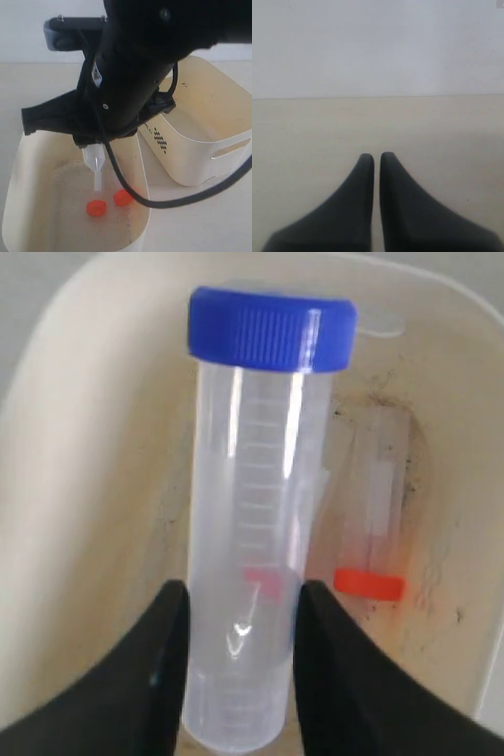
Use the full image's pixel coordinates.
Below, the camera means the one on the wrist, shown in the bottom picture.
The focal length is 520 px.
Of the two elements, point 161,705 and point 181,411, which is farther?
point 181,411

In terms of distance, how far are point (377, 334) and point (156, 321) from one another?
0.097 metres

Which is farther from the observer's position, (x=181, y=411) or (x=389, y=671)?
(x=181, y=411)

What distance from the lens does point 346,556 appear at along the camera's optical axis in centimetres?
29.9

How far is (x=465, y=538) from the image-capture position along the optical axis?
0.672 ft

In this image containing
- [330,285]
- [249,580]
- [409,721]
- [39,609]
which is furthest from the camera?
[39,609]

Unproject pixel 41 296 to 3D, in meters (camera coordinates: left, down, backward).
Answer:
(0.145, -0.143, -0.352)

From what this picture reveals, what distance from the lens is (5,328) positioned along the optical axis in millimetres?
355

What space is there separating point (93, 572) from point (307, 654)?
0.212 m

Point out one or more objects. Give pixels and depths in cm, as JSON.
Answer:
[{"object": "blue-capped tube", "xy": [259, 484], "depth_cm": 10.8}]

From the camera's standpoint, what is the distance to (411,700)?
0.074 m

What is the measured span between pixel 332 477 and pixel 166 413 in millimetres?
106

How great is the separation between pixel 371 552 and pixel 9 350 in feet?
0.903

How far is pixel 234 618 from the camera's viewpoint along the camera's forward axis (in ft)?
0.390

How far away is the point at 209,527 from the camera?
114 millimetres

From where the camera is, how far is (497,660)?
0.294 m

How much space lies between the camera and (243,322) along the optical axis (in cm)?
8.8

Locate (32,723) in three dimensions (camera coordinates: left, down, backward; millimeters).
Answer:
(27, 27, -66)
